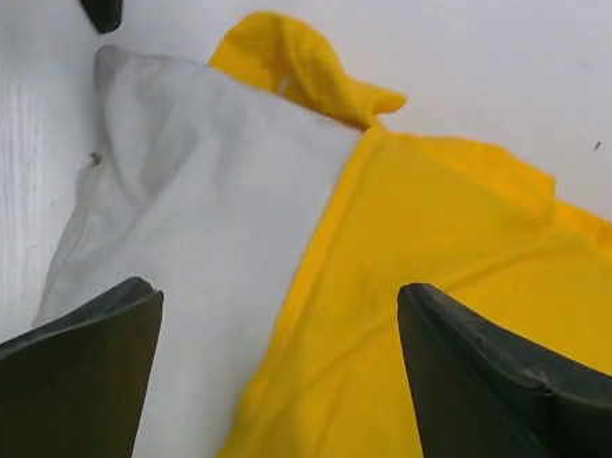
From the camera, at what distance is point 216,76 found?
13.40 inches

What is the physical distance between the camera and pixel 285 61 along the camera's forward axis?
0.46 m

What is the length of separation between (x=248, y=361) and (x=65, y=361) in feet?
0.59

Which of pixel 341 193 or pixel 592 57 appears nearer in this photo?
pixel 341 193

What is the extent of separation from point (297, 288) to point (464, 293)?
0.09 metres

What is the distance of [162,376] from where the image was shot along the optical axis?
26.7 centimetres

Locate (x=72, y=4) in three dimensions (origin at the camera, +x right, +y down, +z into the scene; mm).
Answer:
(-193, -185, 434)

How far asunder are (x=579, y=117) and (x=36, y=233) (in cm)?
51.6

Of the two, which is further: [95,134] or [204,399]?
[95,134]

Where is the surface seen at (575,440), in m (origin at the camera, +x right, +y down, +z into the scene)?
(0.031, 0.024, 0.062)

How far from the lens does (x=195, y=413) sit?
26.6 cm

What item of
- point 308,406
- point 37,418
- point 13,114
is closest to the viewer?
point 37,418

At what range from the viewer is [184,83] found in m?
0.34

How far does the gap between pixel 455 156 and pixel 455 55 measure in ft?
0.73

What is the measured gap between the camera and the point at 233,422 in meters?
0.27

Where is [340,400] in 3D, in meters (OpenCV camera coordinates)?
(0.017, 0.084, 0.264)

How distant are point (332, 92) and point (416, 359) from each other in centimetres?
31.8

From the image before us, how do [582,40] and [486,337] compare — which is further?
[582,40]

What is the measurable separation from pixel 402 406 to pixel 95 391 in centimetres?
20.1

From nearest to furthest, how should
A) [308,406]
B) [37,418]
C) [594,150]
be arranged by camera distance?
[37,418], [308,406], [594,150]

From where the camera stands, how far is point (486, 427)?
0.09 meters

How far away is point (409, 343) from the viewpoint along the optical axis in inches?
5.57

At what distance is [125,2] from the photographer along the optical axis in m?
0.45
